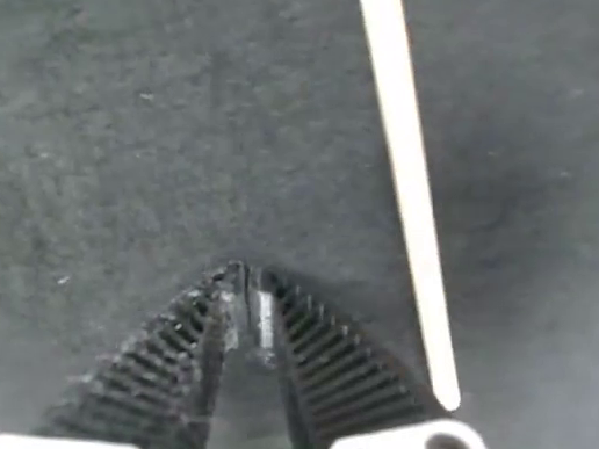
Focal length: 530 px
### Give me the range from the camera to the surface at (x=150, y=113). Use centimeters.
11.2

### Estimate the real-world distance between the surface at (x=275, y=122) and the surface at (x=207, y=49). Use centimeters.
2.1

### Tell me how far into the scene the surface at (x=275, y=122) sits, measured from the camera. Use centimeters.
11.7

